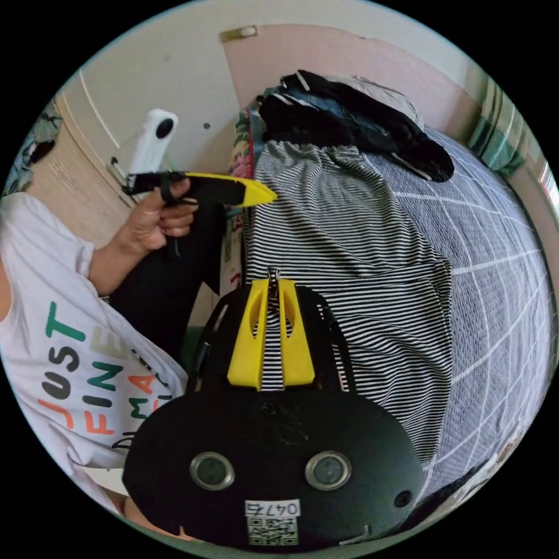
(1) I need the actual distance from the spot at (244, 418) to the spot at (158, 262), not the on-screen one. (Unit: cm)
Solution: 27.6 cm
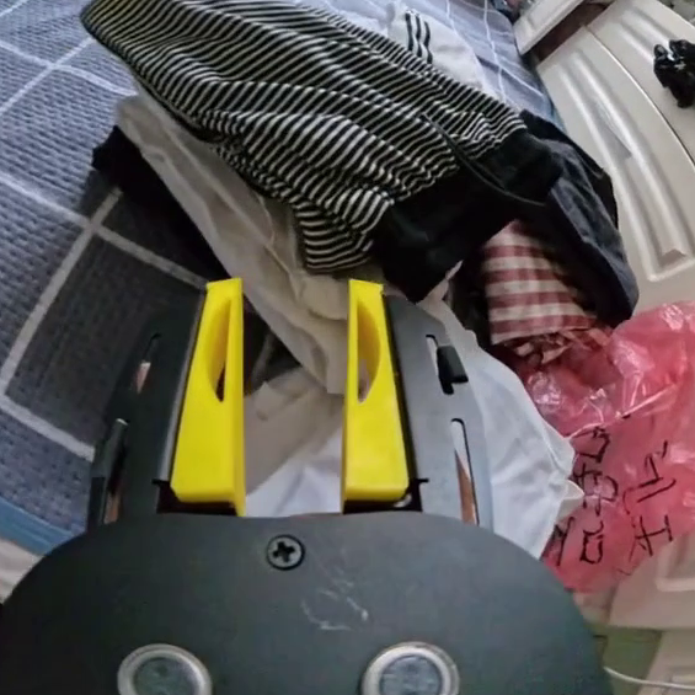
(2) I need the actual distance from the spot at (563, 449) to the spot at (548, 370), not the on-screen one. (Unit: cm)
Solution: 11.4 cm
